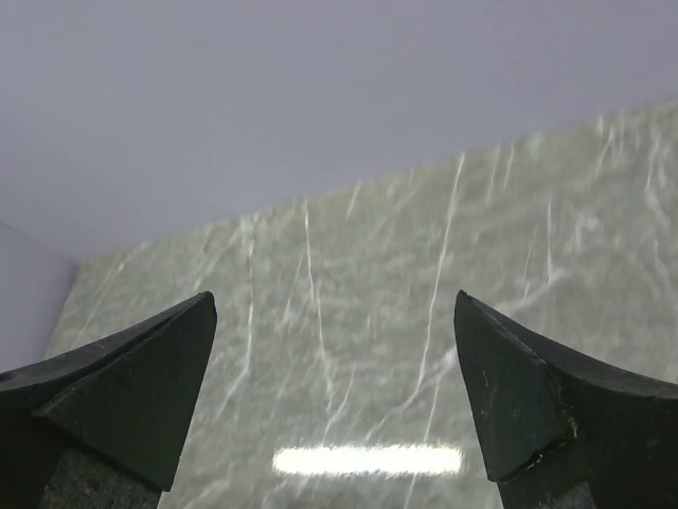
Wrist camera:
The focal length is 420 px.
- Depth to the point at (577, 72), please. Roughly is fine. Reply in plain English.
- Depth: 449 millimeters.
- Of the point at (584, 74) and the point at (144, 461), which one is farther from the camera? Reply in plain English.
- The more distant is the point at (584, 74).
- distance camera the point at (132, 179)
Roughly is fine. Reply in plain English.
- 639 millimeters, roughly.
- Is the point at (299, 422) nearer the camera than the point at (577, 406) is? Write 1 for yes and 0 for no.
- 0
